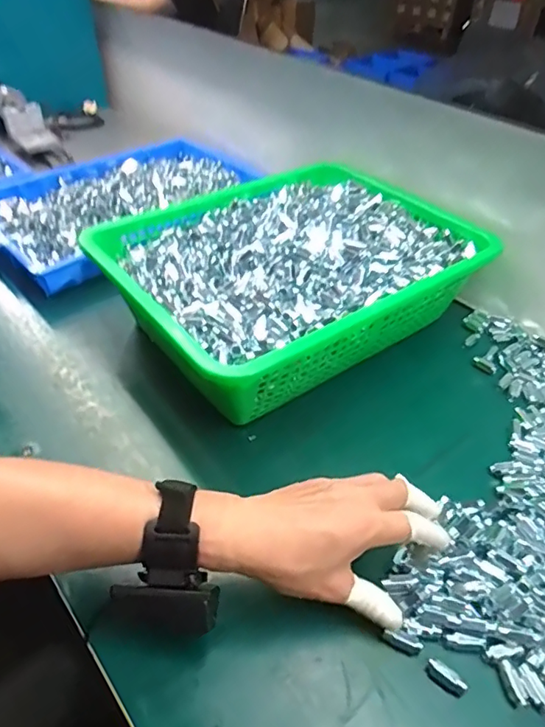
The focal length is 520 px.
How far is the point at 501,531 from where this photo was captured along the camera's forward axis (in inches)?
16.97

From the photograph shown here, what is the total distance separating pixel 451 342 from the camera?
2.051 ft

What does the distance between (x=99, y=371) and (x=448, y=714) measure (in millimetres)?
451

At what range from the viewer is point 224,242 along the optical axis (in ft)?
2.01

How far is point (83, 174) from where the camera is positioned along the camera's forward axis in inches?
35.50

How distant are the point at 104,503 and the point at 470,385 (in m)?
0.41

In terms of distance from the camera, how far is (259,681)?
36.0 centimetres

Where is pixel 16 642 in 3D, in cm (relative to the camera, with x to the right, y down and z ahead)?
(-52.9, 57.6, 108.5)

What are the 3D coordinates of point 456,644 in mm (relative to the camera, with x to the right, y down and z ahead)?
(131, 200, 375)

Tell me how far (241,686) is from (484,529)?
8.96 inches

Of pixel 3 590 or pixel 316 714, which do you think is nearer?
pixel 316 714

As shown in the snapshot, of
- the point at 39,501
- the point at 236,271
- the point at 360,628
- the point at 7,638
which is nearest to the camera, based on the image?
the point at 39,501

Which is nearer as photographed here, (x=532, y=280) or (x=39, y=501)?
(x=39, y=501)

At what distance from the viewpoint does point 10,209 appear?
80.8 centimetres

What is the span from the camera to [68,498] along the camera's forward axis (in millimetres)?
328

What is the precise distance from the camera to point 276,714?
1.133 ft

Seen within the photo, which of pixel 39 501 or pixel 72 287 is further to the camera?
pixel 72 287

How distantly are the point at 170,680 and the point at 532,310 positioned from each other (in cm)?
54.8

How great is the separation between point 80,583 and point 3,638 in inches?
35.07

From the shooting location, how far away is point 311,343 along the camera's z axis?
457mm

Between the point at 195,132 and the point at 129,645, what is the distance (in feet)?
2.97

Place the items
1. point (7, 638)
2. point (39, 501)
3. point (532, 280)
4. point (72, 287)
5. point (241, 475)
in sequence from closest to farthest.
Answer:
1. point (39, 501)
2. point (241, 475)
3. point (532, 280)
4. point (72, 287)
5. point (7, 638)

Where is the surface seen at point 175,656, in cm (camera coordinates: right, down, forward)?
(-6.9, 20.8, 37.2)
